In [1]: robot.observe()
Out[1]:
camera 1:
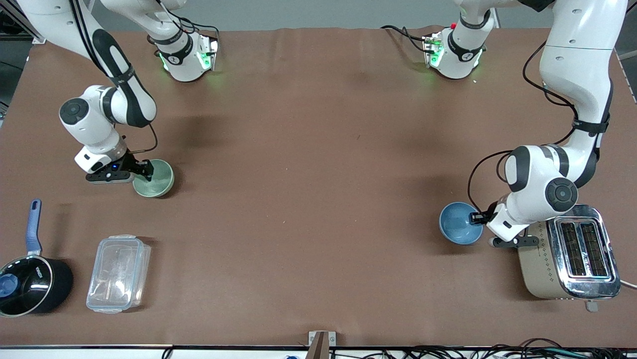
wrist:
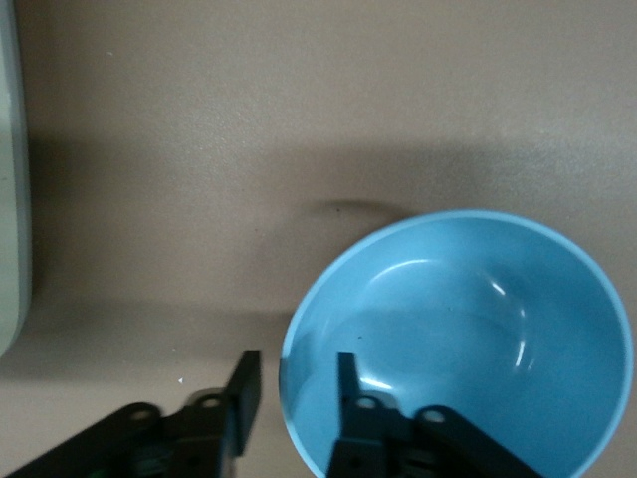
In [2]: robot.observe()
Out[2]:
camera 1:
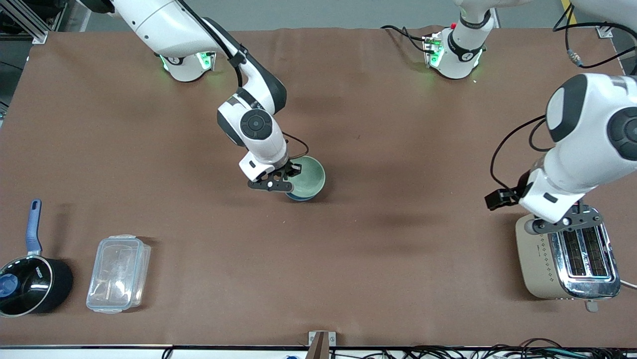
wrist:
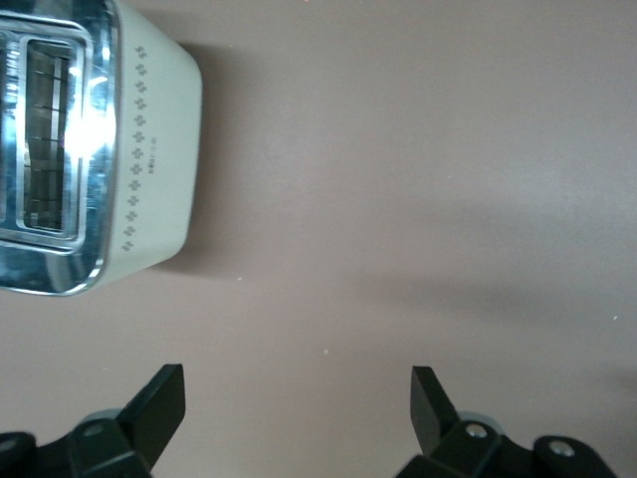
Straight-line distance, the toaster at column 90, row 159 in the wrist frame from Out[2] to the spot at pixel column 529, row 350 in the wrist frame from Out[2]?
I'd say 49.3 centimetres.
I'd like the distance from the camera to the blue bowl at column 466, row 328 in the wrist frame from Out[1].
Its depth is about 19.1 centimetres.
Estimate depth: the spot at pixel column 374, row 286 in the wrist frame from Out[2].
46.1 centimetres, roughly.
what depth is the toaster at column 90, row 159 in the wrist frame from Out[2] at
28.6 centimetres from the camera.
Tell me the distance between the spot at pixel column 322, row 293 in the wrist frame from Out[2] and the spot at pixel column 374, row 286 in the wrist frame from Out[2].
Roughly 6.4 centimetres.
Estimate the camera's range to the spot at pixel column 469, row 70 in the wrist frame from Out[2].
About 41.9 centimetres from the camera.
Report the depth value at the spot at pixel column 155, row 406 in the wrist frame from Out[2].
Approximately 12.7 centimetres.
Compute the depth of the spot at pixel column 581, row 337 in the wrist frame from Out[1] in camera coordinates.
I'd estimate 16.1 centimetres.
